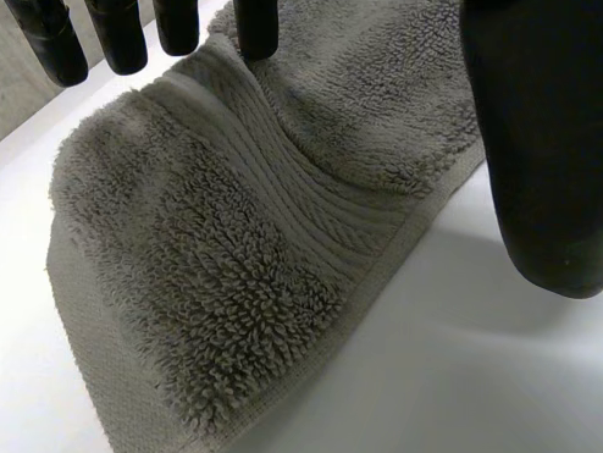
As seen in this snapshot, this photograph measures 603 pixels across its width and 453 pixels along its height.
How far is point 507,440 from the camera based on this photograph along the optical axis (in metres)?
0.128

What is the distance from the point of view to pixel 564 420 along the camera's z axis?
12.7 cm

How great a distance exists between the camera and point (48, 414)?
172mm

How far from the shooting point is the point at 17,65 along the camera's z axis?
0.562 meters

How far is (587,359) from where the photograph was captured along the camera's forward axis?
135mm

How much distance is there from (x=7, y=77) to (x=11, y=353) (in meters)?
0.488

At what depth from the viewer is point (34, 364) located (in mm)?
193

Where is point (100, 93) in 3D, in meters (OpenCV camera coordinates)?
(-0.218, -0.144, 0.499)

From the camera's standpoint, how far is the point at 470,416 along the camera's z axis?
0.134 meters

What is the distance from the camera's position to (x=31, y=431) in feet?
0.552

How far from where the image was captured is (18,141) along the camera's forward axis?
1.680 feet

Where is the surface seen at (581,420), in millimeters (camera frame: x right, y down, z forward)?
(70, 49, 126)

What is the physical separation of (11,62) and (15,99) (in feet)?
0.145

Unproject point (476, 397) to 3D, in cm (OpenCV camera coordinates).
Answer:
(4.8, 4.7, 13.7)
